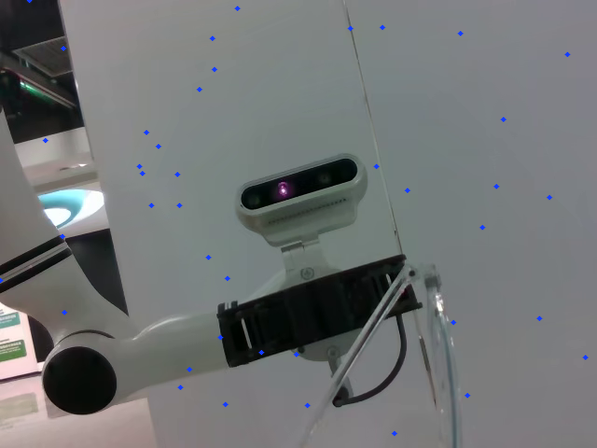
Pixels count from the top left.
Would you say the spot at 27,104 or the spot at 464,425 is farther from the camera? the spot at 27,104
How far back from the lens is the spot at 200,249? around 79.4 centimeters
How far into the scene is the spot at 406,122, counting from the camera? around 77.1 centimeters
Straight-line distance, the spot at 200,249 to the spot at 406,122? around 33.5 centimeters
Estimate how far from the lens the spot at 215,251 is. around 79.2 centimeters
